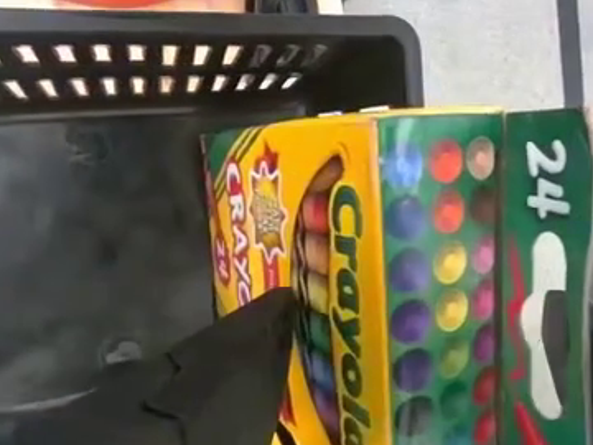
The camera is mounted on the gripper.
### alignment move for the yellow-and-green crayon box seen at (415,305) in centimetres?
The planar move that aligns the end effector with the yellow-and-green crayon box seen at (415,305) is 0.4 centimetres to the left and 1.2 centimetres up.

